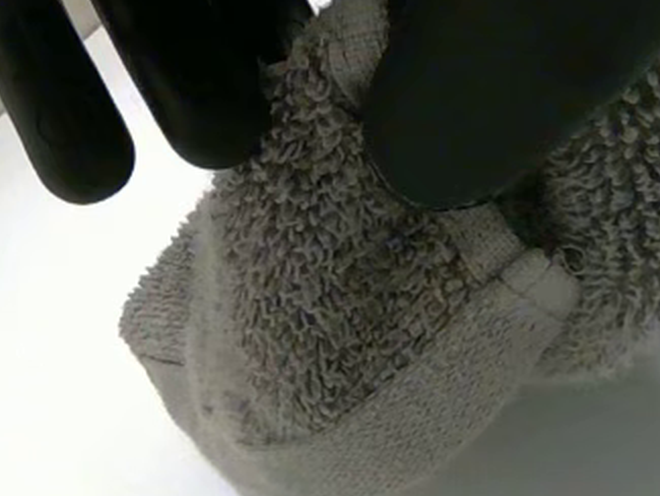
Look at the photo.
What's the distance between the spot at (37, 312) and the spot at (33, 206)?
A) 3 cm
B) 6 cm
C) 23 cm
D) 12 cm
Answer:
D)
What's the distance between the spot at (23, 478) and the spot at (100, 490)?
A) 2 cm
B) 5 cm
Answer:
B)
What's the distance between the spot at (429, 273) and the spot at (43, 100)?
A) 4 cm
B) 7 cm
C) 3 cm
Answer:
B)
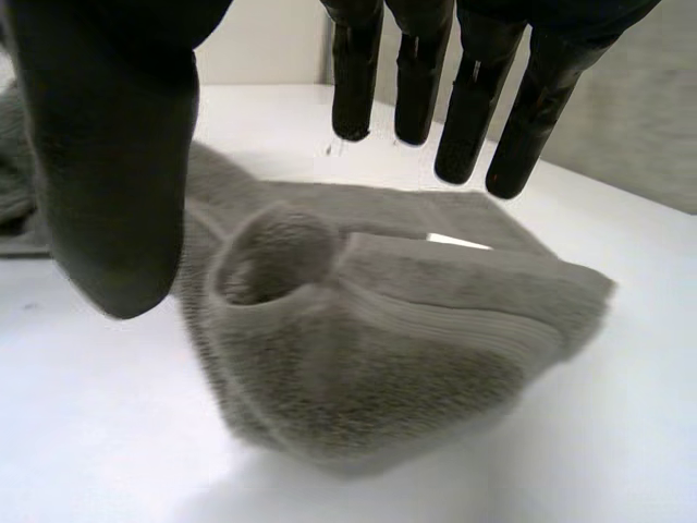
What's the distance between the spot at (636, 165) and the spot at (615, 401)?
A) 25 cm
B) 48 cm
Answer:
B)
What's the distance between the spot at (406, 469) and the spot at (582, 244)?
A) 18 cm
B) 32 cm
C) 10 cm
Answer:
B)
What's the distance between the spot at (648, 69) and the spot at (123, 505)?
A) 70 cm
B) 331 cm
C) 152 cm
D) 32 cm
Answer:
A)
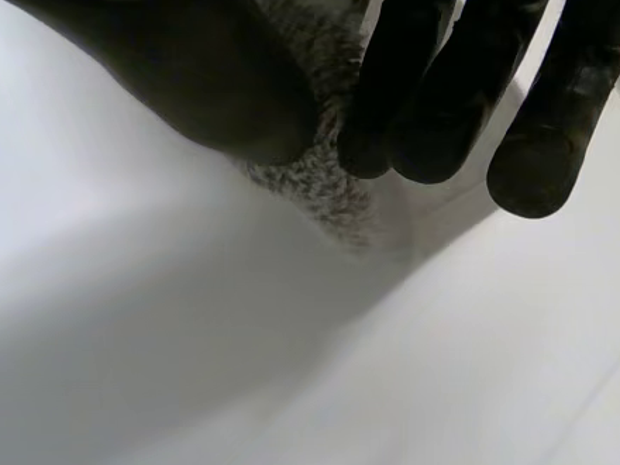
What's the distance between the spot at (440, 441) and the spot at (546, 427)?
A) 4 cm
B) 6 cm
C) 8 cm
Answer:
C)
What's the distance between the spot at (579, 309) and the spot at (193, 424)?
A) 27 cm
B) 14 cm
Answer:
A)
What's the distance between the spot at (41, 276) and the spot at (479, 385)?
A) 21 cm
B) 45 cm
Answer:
A)
